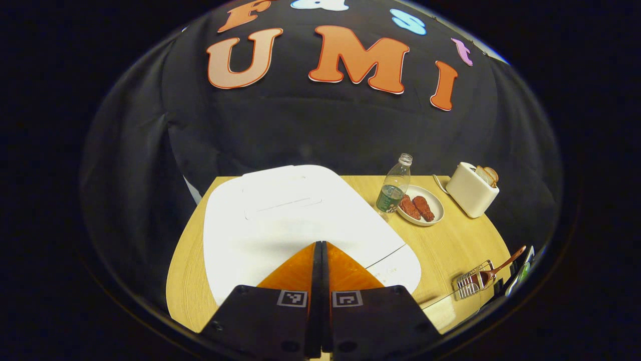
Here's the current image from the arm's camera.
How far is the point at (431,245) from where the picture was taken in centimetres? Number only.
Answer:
33.1
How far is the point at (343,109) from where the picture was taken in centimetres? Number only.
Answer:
50.9
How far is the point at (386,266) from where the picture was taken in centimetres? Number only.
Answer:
13.1
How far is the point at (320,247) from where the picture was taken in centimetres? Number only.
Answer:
13.5
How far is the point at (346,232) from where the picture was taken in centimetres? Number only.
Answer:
18.1
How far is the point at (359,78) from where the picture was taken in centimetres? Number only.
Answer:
43.0
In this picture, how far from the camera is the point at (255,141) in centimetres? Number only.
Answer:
58.2
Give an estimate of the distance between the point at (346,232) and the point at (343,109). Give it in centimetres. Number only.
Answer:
49.1
